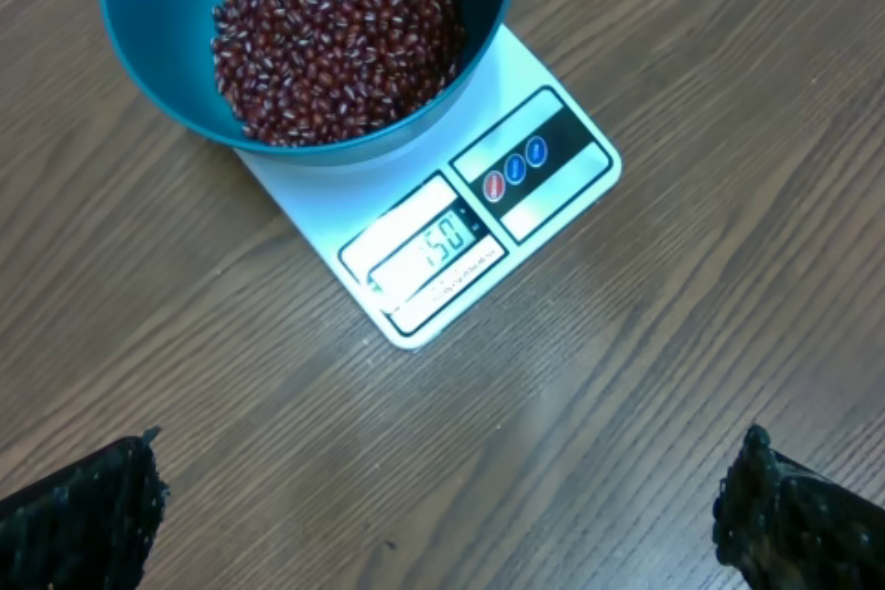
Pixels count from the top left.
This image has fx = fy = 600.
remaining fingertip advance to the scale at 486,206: 0.213 m
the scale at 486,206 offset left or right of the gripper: Right 0.018 m
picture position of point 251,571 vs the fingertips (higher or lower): Lower
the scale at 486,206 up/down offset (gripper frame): Down 0.035 m
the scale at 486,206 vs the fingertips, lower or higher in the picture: Higher
